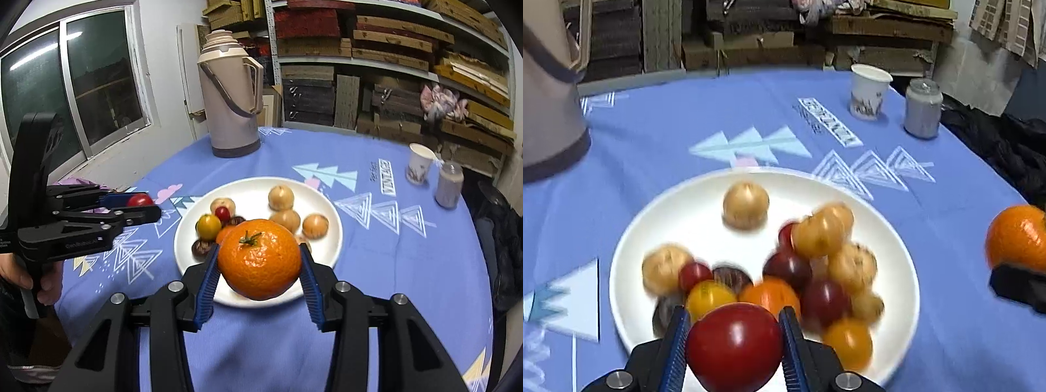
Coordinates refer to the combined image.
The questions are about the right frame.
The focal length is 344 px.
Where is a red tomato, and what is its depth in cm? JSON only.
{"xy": [734, 350], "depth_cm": 9.8}
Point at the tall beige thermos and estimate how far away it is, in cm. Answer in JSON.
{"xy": [524, 62], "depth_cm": 31.8}
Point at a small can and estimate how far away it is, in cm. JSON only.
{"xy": [922, 109], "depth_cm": 47.4}
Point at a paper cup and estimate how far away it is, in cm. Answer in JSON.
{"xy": [868, 92], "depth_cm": 51.3}
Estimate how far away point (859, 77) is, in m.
0.51
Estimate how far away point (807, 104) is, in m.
0.58
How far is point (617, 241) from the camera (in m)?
0.34
